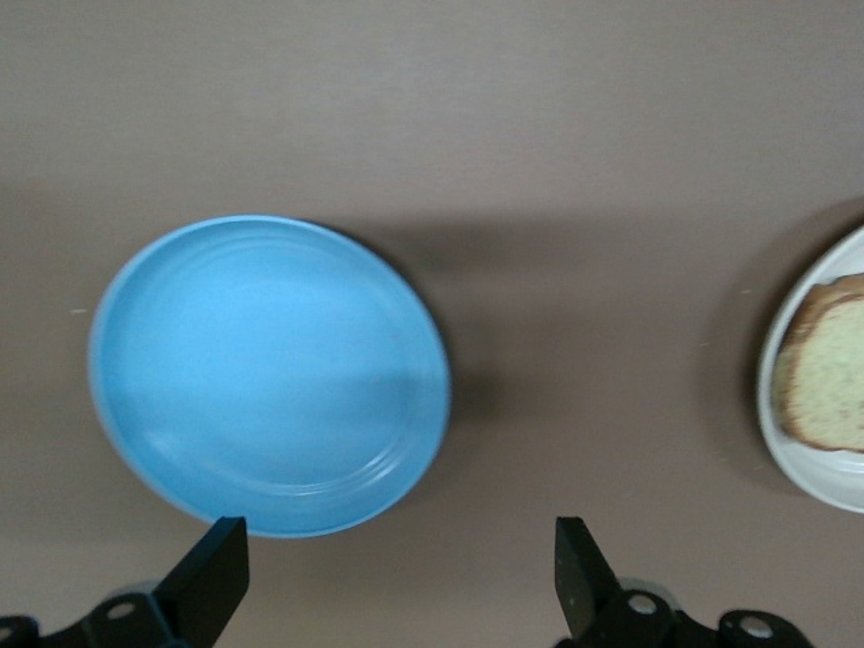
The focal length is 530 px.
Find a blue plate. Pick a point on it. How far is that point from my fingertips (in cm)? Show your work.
Where the fingertips would meet: at (403, 527), depth: about 16.4 cm
Blue plate: at (270, 373), depth: about 31.5 cm
Forward = object depth - fingertip depth = 31.5 - 16.4 = 15.1 cm
Right of the fingertips: about -9.0 cm
Down from the fingertips: about -3.6 cm
Straight-line distance = sqrt(forward^2 + right^2 + down^2) = sqrt(15.1^2 + (-9.0)^2 + (-3.6)^2) = 17.9 cm
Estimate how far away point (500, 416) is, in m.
0.329
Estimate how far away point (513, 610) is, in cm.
37.9
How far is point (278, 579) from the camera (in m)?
0.370
